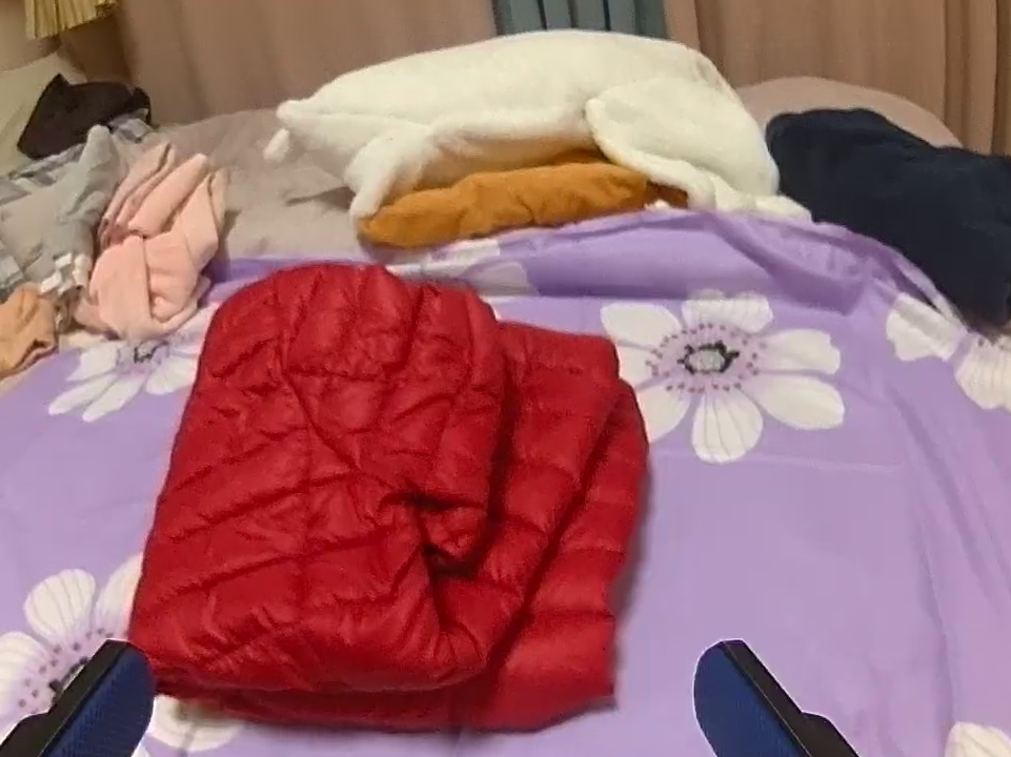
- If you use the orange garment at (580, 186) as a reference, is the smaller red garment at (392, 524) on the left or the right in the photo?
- Left.
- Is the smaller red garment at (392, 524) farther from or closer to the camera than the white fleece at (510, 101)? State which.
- Closer.
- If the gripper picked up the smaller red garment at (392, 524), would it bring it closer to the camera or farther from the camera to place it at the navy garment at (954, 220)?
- Farther.
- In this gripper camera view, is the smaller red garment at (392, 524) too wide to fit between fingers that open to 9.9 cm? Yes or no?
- Yes.
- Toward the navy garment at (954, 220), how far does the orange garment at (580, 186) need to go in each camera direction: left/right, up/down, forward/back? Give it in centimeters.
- Right 32.0 cm; down 4.8 cm; back 16.3 cm.
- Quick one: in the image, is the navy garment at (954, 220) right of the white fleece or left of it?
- Right.
